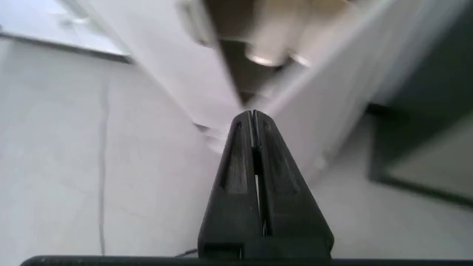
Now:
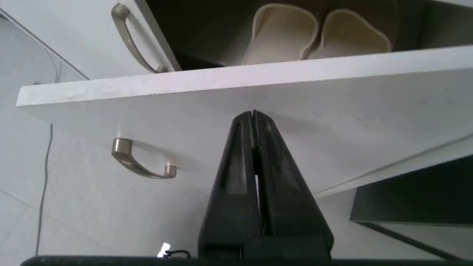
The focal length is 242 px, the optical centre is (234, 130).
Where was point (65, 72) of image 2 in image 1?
[111, 84]
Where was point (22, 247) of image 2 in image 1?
[88, 227]
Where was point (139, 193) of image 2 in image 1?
[179, 176]
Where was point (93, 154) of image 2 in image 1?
[139, 147]
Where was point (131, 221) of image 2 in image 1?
[175, 199]
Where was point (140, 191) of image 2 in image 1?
[180, 173]
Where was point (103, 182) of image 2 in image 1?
[149, 170]
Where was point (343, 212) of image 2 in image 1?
[359, 176]
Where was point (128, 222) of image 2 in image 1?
[172, 200]
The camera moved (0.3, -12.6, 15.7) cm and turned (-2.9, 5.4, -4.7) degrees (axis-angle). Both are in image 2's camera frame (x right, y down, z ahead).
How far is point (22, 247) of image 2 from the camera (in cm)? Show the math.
Match in image 1: (88, 227)
Lens distortion: small
Corrected for the turn = (88, 227) rotated by (2.9, -5.4, 4.7) degrees = (50, 205)
Parallax in y = 205 - 247 = -42 px
Pixels from centre = 205 - 130 = 75 px
Depth = (focal length * move down - pixels from centre * move ahead) / parallax = (242 * (-12.6) - 75 * 15.7) / (-42) = (-3049.2 - 1177.5) / (-42) = -4226.7 / (-42) = 100.6 cm
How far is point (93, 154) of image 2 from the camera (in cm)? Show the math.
Match in image 1: (139, 147)
Lens distortion: small
Corrected for the turn = (139, 147) rotated by (2.9, -5.4, 4.7) degrees = (111, 126)
Parallax in y = 126 - 154 = -28 px
Pixels from centre = 126 - 130 = -4 px
Depth = (focal length * move down - pixels from centre * move ahead) / parallax = (242 * (-12.6) - (-4) * 15.7) / (-28) = (-3049.2 - (-62.8)) / (-28) = -2986.4 / (-28) = 106.7 cm
